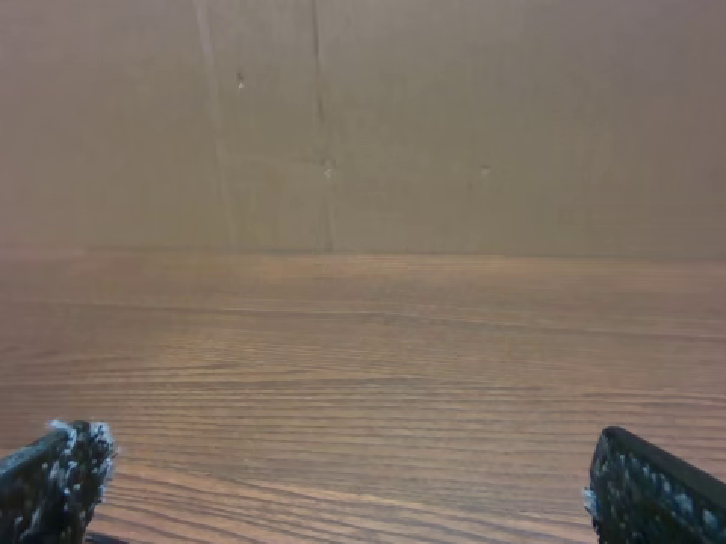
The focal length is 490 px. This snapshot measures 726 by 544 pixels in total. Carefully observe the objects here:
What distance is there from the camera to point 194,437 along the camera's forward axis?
0.360m

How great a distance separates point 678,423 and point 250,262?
0.493 meters

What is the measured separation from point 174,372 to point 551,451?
313 millimetres

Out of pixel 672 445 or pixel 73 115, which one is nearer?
pixel 672 445

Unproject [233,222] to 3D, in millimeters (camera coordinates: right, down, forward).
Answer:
(-178, -68, 673)

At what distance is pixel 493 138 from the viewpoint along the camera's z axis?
0.566 meters

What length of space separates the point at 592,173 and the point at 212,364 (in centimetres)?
45.9

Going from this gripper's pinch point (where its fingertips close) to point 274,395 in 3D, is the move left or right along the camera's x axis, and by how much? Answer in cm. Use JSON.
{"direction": "left", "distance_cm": 7.0}

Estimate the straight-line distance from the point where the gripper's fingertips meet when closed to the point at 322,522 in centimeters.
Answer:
22.8

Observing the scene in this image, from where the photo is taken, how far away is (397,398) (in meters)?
0.387

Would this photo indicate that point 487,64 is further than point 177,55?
No

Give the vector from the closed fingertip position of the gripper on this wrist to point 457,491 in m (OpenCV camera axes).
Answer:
(0.060, 0.102, 0.210)

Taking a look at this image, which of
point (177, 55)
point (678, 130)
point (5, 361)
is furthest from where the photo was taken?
point (177, 55)

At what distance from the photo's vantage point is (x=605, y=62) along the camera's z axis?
51.5cm

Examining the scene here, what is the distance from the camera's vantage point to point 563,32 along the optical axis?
0.511 m

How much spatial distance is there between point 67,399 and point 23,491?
0.401 metres

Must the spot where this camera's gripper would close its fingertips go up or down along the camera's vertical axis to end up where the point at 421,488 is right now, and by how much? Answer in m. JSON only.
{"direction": "down", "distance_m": 0.102}

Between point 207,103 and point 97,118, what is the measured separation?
0.166 metres

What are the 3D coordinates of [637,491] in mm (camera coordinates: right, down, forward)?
(46, 37, 82)

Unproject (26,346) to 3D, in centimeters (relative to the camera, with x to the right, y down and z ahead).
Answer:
(-33.9, 7.5, 48.5)

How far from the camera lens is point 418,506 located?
0.974ft

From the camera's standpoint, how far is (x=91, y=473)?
0.279ft

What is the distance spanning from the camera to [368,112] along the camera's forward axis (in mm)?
581

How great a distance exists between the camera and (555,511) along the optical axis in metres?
0.289

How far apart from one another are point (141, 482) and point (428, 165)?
443 mm

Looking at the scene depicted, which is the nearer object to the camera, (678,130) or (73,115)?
(678,130)

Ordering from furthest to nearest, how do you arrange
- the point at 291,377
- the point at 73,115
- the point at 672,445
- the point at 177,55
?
the point at 73,115 → the point at 177,55 → the point at 291,377 → the point at 672,445
